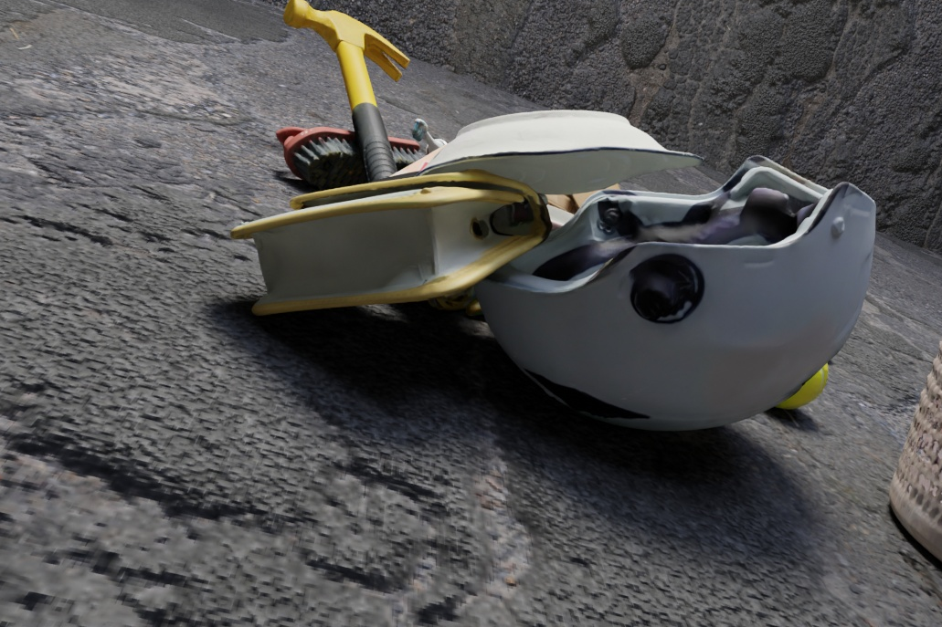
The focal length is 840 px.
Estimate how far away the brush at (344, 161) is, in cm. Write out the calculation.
Edge pixels: (284, 155), (421, 155)
Real size across the view ~ 13.8 cm
Apparent size = 421 - 284 = 137 px
Depth = focal length * real size / apparent size = 840 * 13.8 / 137 = 84.6 cm
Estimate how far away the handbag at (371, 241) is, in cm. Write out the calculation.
Edge pixels: (260, 261), (549, 219)
Real size across the view ~ 18.2 cm
Apparent size = sqrt((549 - 260)**2 + (261 - 219)**2) = 292 px
Depth = focal length * real size / apparent size = 840 * 18.2 / 292 = 52.4 cm
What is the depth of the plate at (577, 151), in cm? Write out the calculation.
Edge pixels: (421, 173), (699, 156)
Real size across the view ~ 17.8 cm
Apparent size = sqrt((699 - 421)**2 + (173 - 156)**2) = 279 px
Depth = focal length * real size / apparent size = 840 * 17.8 / 279 = 53.6 cm
